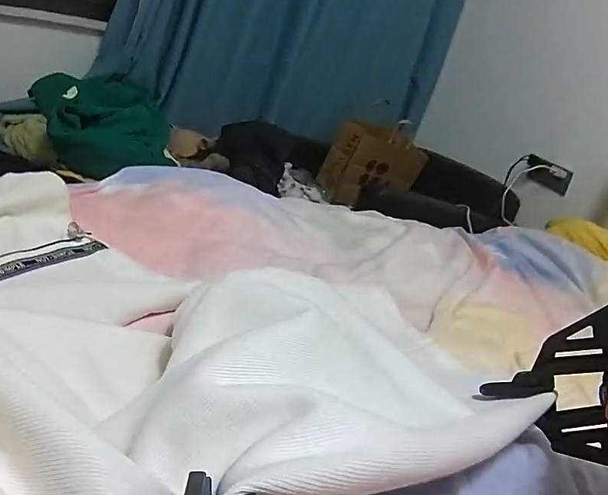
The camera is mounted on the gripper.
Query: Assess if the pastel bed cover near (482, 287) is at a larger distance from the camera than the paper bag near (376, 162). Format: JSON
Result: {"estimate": false}
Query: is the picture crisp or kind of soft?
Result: it's kind of soft, with fine details looking a bit blurry.
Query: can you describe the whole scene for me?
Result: a white ribbed garment is spread over a bed with a pastel, multicoloured cover, and black gripper parts poke in at the edges. behind the bed there's a pile of clothes, including something green, and a brown paper bag on a dark piece of furniture. a blue curtain and a pale wall with a dark socket plate are in the background.
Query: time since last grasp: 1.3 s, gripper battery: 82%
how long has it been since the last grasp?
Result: 1.3 s
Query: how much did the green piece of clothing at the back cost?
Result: can't tell from a photo
